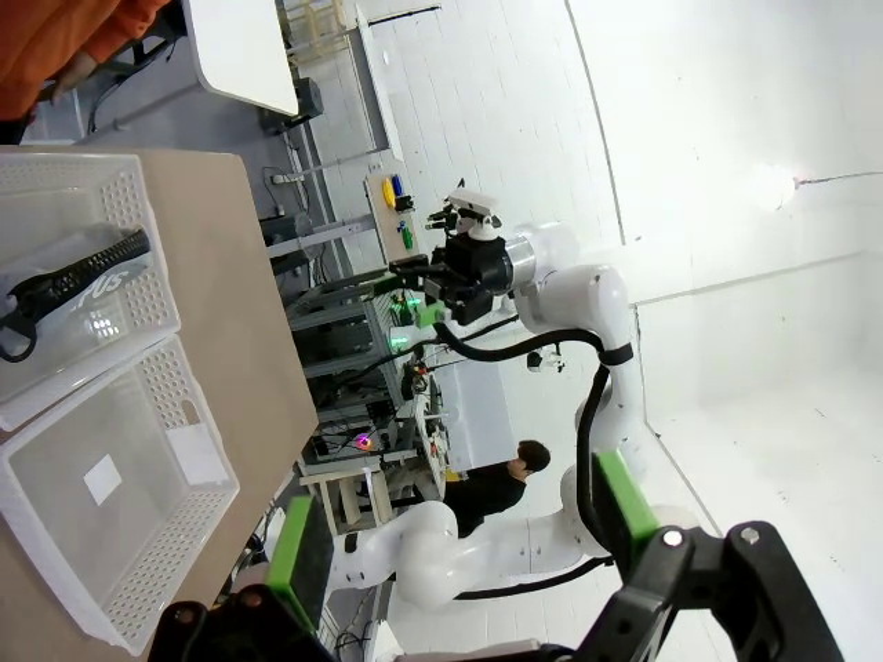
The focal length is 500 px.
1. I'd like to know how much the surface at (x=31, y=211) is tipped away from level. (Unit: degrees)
2 deg
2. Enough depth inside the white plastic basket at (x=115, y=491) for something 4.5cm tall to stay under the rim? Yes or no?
yes
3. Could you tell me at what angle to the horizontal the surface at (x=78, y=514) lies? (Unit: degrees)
0 deg
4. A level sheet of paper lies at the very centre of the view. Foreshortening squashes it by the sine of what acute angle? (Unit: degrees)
6 deg
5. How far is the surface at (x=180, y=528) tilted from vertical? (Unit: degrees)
4 deg
